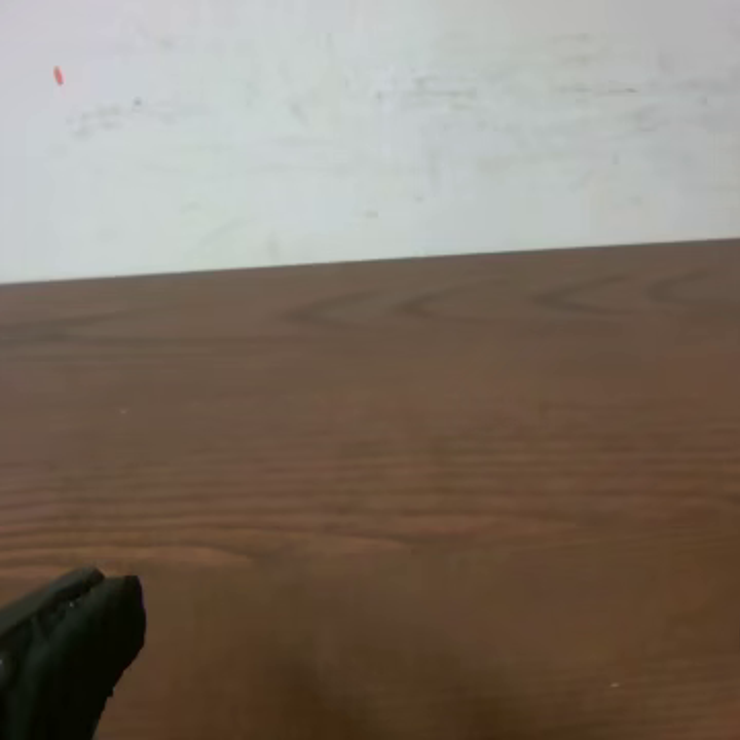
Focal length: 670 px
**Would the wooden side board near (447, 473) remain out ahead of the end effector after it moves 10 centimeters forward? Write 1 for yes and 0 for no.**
1

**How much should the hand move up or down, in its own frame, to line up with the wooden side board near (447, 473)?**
down: 13.9 centimeters

